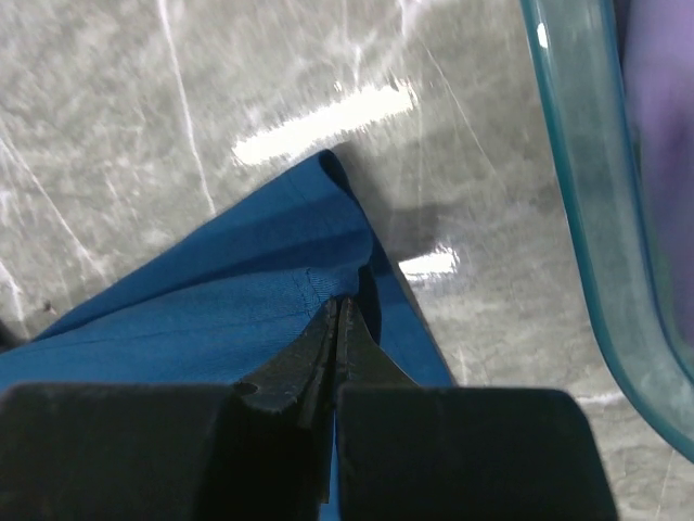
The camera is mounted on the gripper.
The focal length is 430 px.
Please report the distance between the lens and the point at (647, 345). About 18.1 cm.
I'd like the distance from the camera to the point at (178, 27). About 20.3 cm.
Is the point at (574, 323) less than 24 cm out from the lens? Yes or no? Yes.
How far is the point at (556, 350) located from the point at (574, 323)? About 1.6 cm.
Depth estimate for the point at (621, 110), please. About 15.1 cm.
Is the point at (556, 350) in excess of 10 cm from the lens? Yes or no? Yes.
